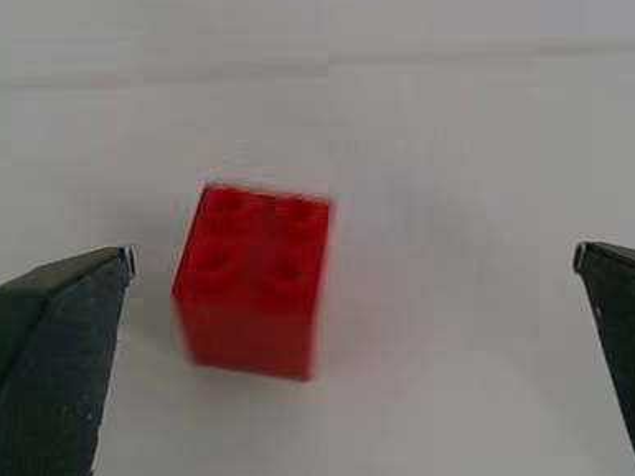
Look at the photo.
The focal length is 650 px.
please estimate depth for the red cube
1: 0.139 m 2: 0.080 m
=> 1: 0.139 m
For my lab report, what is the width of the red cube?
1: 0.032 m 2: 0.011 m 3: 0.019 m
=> 1: 0.032 m
